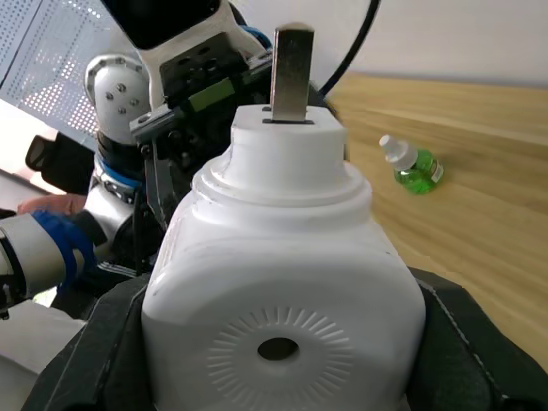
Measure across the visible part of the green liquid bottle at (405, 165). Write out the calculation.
Real size: about 3.9 cm
Endpoints: (396, 179), (418, 149)
Size in pixels = sqrt((418 - 396)^2 + (179 - 149)^2) = 37 px
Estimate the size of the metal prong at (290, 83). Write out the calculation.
Real size: about 1.7 cm
Endpoints: (287, 121), (295, 23)
Size in pixels = sqrt((295 - 287)^2 + (121 - 23)^2) = 98 px
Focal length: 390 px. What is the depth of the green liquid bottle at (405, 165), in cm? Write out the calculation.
Depth = focal length * real size / size in pixels = 390 * 3.9 / 37 = 41.1 cm
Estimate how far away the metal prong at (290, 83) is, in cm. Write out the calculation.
Depth = focal length * real size / size in pixels = 390 * 1.7 / 98 = 6.8 cm
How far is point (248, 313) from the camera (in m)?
0.072
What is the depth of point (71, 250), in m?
0.315
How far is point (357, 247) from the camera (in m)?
0.070
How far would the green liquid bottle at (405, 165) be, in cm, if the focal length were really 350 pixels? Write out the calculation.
Depth = focal length * real size / size in pixels = 350 * 3.9 / 37 = 36.9 cm
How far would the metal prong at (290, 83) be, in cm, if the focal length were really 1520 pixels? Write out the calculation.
Depth = focal length * real size / size in pixels = 1520 * 1.7 / 98 = 26.4 cm
